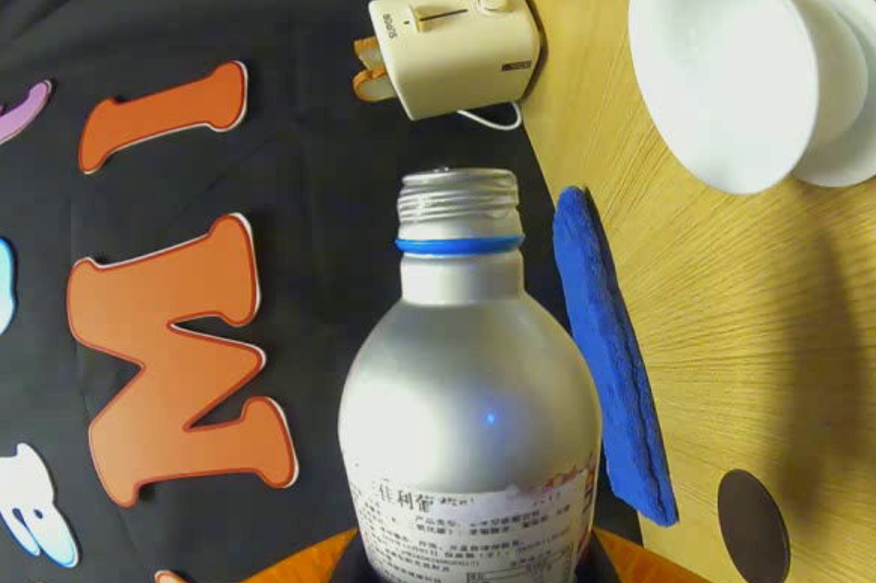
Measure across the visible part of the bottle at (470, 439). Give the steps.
True span ≈ 5.2 cm
Endpoints: (338, 429), (598, 450)
Span in the image = sqrt((598 - 338)^2 + (450 - 429)^2) = 261 px
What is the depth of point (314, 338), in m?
0.494
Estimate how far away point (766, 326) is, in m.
0.193
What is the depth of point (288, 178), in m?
0.516
